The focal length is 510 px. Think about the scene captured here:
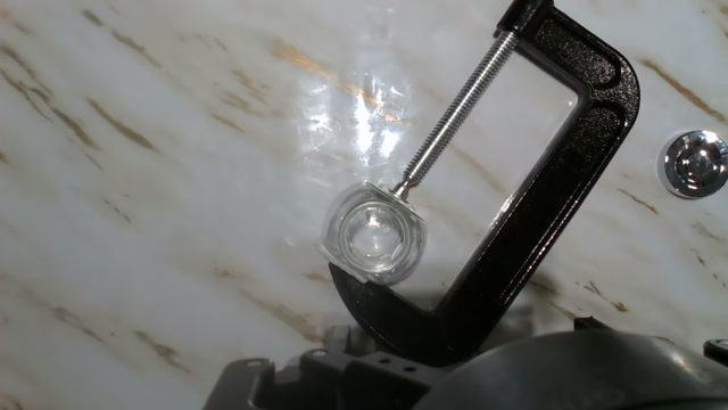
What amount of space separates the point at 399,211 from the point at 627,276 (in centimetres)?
19.7

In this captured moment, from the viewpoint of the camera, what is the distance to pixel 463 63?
1.382 ft

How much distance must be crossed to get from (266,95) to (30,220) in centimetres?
22.0

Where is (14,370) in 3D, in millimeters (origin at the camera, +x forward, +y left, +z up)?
(427, 297, -136)

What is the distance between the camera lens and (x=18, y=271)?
0.42 metres

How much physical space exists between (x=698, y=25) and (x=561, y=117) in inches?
5.29

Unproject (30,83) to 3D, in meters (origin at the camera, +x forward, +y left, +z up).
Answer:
(0.421, 0.278, 0.101)

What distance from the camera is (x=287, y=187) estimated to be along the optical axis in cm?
42.3

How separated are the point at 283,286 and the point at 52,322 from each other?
193 millimetres

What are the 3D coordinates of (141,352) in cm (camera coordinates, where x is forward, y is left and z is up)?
(42.7, 19.0, -12.0)

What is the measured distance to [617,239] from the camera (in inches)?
16.73

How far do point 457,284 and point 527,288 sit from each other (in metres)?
0.06

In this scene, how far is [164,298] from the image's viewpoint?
0.42m

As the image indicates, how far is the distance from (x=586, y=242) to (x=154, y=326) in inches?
14.28

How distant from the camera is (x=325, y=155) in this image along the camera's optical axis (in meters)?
0.42

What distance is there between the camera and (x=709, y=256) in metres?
0.42

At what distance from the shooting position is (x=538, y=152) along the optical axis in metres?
0.42

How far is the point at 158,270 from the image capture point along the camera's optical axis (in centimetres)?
42.5
